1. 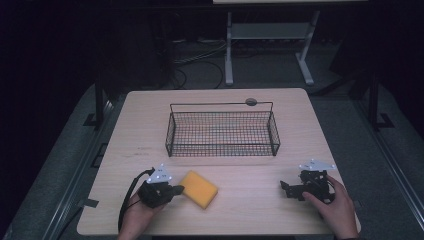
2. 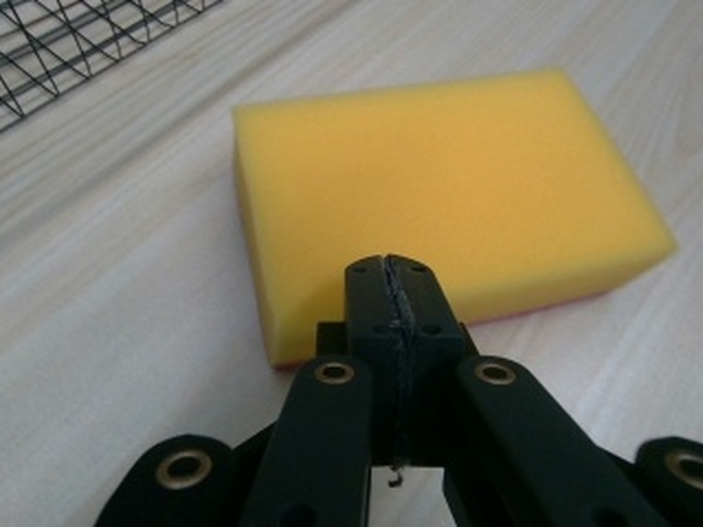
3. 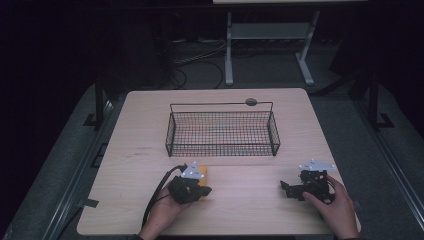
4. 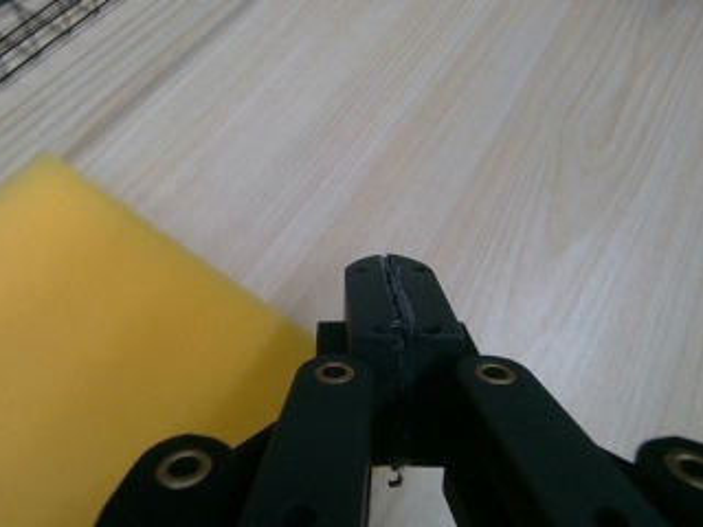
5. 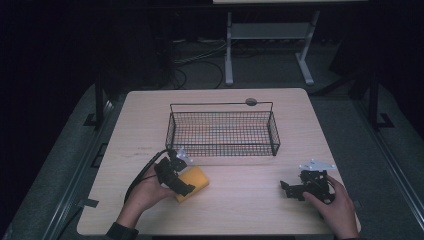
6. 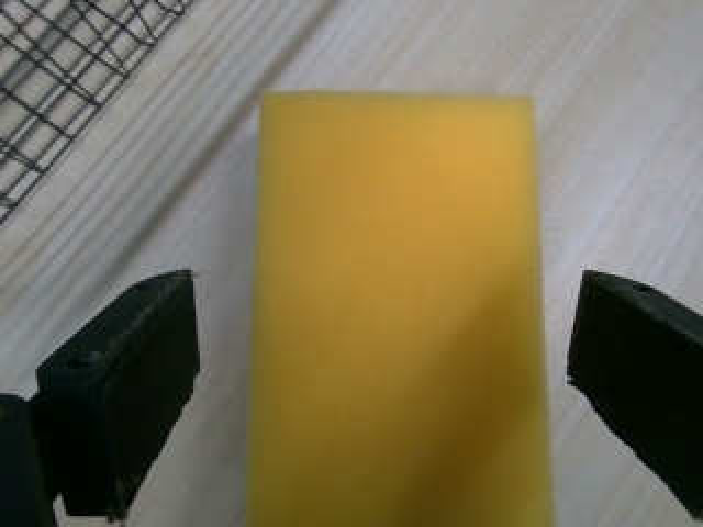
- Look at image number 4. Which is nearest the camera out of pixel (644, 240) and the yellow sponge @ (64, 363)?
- The yellow sponge @ (64, 363), it seems.
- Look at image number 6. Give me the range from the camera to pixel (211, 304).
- Roughly 141 mm from the viewpoint.
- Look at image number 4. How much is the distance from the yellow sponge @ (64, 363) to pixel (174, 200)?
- roughly 55 mm
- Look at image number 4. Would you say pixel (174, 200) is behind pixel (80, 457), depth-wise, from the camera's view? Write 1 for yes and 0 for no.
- 1
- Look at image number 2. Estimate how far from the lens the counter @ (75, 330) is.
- 129 mm or so.
